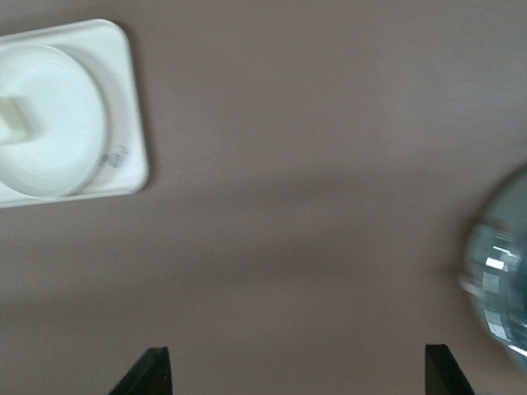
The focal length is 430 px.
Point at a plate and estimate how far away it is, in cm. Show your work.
Pixel: (46, 84)
Endpoints: (38, 45), (38, 197)
Size in the image = 197 − 45 = 152 px
True size ≈ 20.1 cm
Distance from the camera = focal length × true size / size in the image = 430 × 20.1 / 152 = 56.9 cm
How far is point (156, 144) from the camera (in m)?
0.553
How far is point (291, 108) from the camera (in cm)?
51.9
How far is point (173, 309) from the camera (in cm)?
58.1
